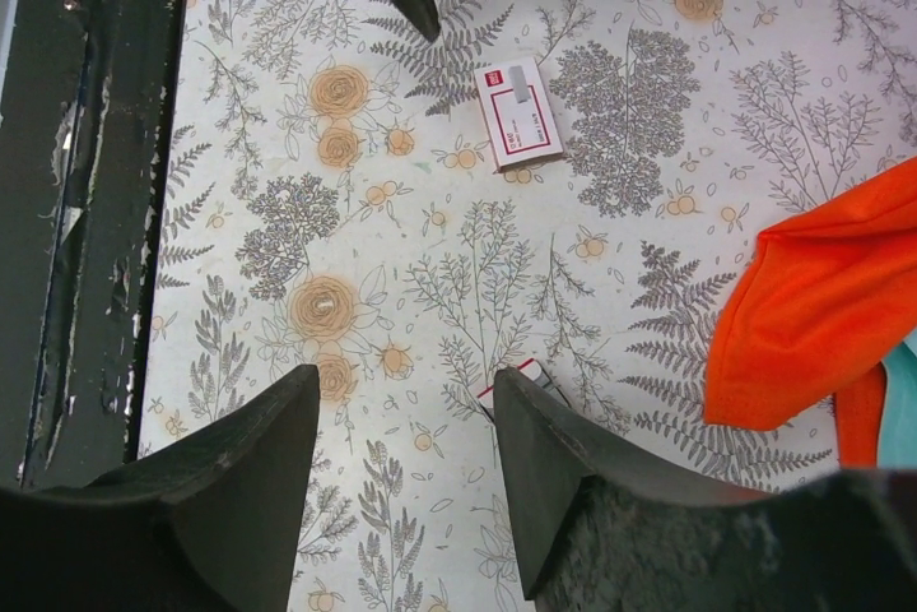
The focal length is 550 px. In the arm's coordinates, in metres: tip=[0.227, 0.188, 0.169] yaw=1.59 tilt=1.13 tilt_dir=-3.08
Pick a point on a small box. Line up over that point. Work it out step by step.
Small box: pixel (524, 137)
Going straight down, the gripper lands at: (435, 418)
Error right in the picture ≈ 0.056 m
Error up in the picture ≈ 0.164 m
Picture right, in the arm's axes = (cos(yaw), sin(yaw)) = (cos(1.59), sin(1.59)) = (-0.019, 1.000)
Picture up, in the arm's axes = (-sin(yaw), cos(yaw)) = (-1.000, -0.019)
Move = error right * picture right + error up * picture up = 0.056 * (-0.019, 1.000) + 0.164 * (-1.000, -0.019) = (-0.165, 0.053) m
Goal = tip + move = (0.227, 0.188) + (-0.165, 0.053) = (0.062, 0.241) m
Distance to move = sqrt((-0.165)^2 + 0.053^2) = 0.173 m
Already lined up (within 0.02 m)? 0.173 >= 0.02, so no
